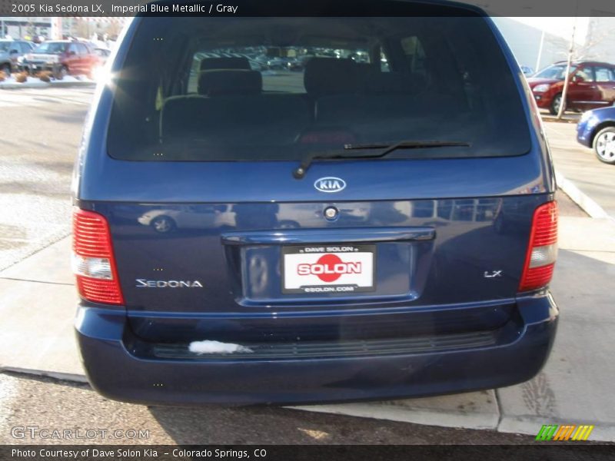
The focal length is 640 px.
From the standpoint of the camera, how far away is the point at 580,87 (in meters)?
19.1

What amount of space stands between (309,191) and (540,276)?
3.41 feet

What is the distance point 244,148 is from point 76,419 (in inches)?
66.4

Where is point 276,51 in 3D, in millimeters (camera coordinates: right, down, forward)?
(-160, -919, 3291)

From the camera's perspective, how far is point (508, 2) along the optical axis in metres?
31.3

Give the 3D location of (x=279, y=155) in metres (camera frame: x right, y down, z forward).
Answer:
(-0.10, -0.28, 2.37)

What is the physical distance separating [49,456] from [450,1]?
8.84 ft

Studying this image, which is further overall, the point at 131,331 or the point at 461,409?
the point at 461,409

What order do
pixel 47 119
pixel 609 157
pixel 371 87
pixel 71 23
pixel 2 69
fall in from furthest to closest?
1. pixel 71 23
2. pixel 2 69
3. pixel 47 119
4. pixel 609 157
5. pixel 371 87

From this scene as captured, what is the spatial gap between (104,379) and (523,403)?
2.07m

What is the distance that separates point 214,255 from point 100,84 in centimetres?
84

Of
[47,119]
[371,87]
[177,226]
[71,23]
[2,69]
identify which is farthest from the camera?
[71,23]

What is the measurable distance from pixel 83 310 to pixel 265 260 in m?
0.77

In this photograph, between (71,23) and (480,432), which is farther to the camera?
(71,23)

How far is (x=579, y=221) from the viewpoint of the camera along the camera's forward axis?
6.82 metres

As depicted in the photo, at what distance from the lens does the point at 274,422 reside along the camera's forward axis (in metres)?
3.15

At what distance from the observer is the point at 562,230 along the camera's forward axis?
641 cm

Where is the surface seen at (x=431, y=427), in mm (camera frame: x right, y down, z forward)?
(608, 966, 3137)

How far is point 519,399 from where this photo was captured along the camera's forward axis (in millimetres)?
3307

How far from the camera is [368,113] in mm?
2555

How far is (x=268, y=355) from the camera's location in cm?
244

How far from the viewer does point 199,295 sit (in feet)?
7.96

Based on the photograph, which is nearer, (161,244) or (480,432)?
(161,244)
